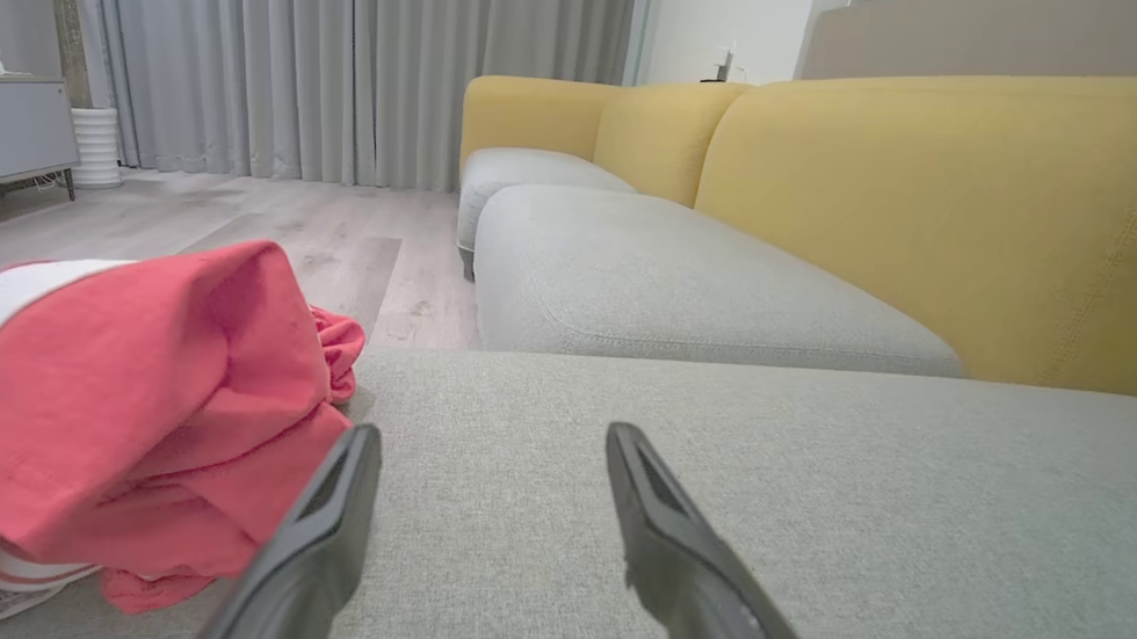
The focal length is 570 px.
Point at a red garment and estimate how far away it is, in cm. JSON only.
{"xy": [107, 423], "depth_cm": 15.3}
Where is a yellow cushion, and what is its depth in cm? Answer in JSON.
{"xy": [1015, 200], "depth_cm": 69.7}
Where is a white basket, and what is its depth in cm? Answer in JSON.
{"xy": [98, 174], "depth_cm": 278.4}
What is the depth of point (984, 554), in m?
0.269
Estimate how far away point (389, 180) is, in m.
3.619
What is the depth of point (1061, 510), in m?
0.305
